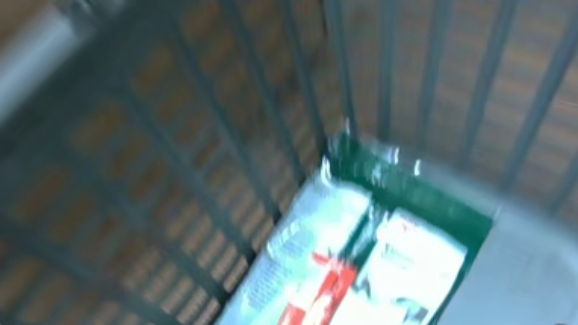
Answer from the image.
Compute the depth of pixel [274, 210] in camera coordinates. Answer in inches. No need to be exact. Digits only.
14
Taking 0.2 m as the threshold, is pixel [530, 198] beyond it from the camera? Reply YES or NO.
YES.
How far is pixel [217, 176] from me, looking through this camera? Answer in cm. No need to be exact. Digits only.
30
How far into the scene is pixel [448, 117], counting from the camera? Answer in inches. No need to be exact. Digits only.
13
